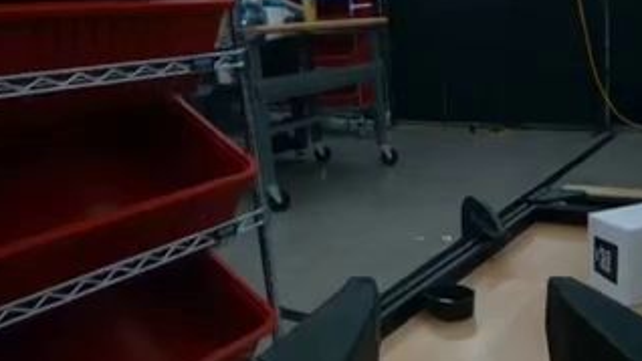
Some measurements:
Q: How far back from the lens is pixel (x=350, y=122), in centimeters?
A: About 514.7 cm from the camera.
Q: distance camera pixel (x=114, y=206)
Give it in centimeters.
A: That's 126.7 cm.
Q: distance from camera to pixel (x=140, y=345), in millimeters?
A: Its depth is about 1313 mm.
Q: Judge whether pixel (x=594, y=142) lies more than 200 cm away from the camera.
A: Yes.
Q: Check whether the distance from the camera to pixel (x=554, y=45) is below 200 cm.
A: No.
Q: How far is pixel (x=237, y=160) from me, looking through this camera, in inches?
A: About 53.3 in.
